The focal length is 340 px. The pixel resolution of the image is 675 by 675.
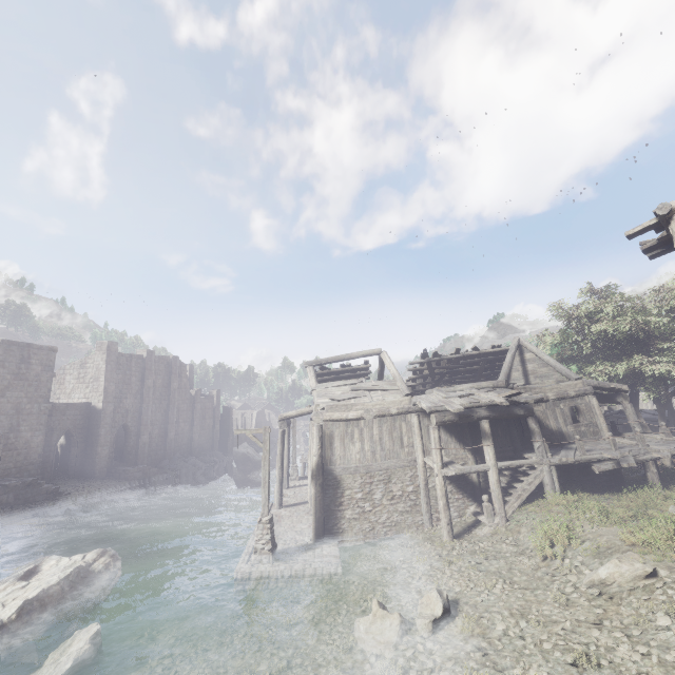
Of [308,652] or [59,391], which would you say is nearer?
[308,652]

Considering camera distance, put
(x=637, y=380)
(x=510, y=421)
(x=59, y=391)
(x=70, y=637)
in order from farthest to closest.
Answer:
(x=59, y=391), (x=637, y=380), (x=510, y=421), (x=70, y=637)

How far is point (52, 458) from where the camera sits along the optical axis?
28.1m

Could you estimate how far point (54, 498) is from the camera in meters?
24.6

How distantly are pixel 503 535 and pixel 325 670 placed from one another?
28.2 feet

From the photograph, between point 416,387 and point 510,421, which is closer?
point 510,421

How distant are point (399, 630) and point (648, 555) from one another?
6.72 m

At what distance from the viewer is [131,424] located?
35344mm

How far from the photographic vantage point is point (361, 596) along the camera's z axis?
10.8 metres

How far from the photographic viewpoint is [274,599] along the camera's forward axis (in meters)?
11.3

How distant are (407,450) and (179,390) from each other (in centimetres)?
3564

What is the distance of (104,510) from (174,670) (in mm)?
19918

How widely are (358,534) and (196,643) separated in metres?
7.70

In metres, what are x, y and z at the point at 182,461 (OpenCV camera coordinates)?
(-18.60, 14.92, 40.62)

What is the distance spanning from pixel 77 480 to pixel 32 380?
974cm

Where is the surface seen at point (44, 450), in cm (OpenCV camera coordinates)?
(-2295, 889, 2647)

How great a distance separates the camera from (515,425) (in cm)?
1698

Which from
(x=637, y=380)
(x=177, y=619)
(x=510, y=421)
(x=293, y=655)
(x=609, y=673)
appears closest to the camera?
(x=609, y=673)

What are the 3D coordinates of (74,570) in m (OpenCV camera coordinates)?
(-8.72, 7.71, 11.19)

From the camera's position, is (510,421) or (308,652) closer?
(308,652)

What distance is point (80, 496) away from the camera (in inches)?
1021

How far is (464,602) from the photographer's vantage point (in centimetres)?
934

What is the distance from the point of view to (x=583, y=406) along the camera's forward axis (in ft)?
57.2
